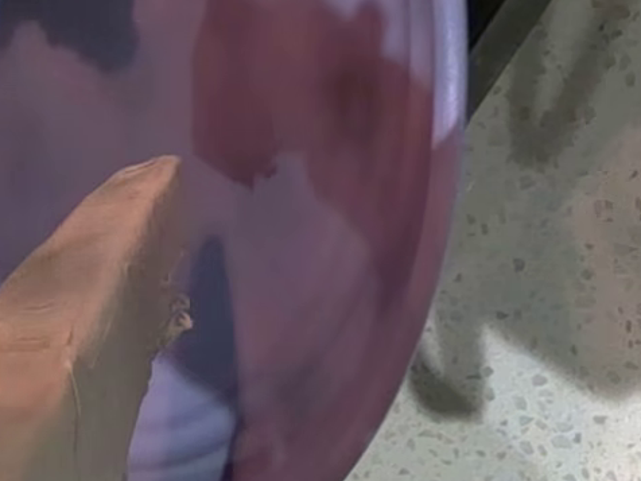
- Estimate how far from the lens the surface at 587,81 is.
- 171mm
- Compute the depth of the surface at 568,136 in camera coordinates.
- 176mm
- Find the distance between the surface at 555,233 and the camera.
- 184mm
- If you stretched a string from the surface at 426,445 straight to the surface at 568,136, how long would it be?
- 87mm
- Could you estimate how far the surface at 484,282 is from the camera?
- 195mm
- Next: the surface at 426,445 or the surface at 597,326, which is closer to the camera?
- The surface at 597,326
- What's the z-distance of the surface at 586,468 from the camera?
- 199mm
